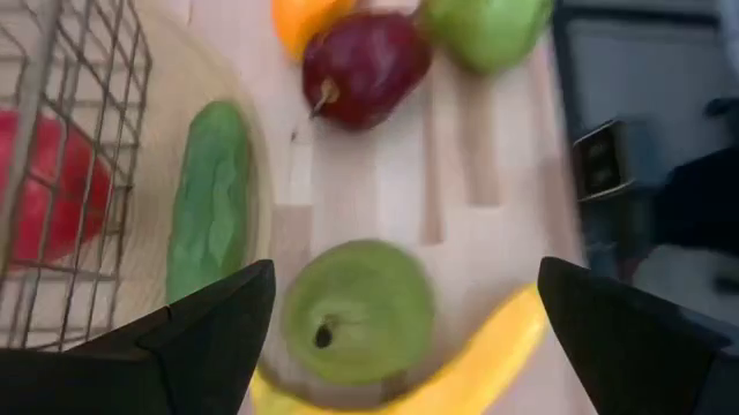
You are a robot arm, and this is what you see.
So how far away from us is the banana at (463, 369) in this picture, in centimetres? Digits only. 19.8
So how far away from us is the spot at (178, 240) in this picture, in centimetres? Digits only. 19.8
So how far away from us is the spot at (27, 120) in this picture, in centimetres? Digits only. 11.5
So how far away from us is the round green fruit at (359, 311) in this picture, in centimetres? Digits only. 16.5
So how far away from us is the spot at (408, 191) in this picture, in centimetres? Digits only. 25.5
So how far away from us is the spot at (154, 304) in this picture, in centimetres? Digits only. 22.1
